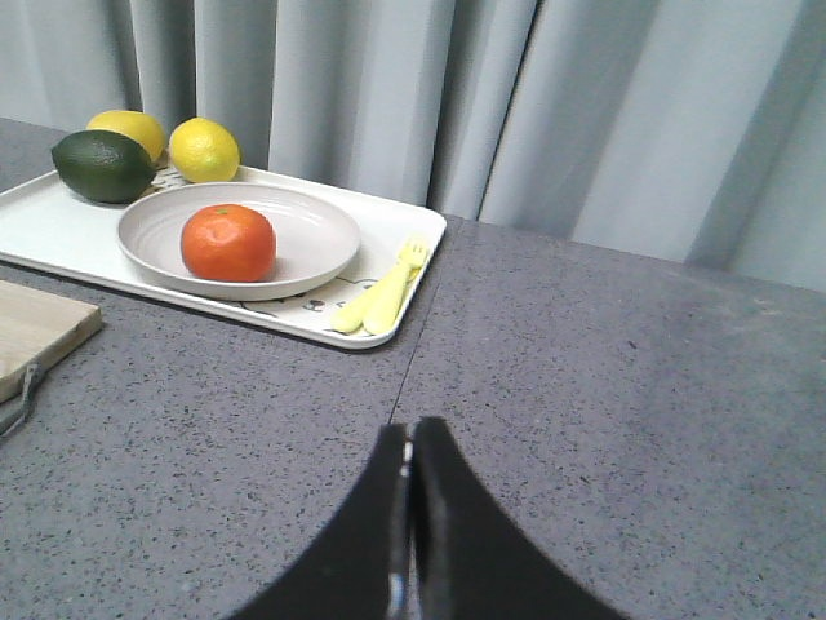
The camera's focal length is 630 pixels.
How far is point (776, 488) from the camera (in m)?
0.401
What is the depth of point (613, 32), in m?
0.617
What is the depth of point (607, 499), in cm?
37.3
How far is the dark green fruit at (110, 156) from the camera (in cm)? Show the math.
Real size: about 6.7 cm
Edges: (76, 191), (129, 138)
Size in pixels = sqrt((129 - 76)^2 + (191 - 138)^2) = 75 px
Distance = focal length * real size / size in pixels = 630 * 6.7 / 75 = 56.3 cm
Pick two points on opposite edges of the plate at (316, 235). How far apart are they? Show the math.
Real size: about 19.5 cm
Edges: (119, 241), (359, 241)
Size in pixels = 359 - 119 = 240 px
